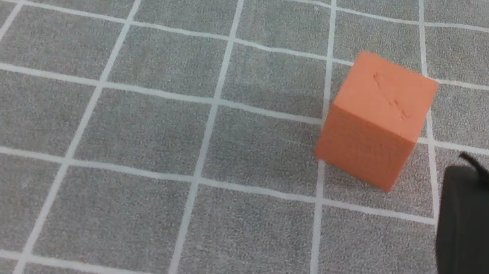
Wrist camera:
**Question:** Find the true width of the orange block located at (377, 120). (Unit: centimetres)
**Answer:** About 3.4 centimetres.

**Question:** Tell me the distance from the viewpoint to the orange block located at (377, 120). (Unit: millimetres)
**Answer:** About 222 millimetres.

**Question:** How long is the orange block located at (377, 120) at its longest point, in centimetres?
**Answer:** About 4.8 centimetres.

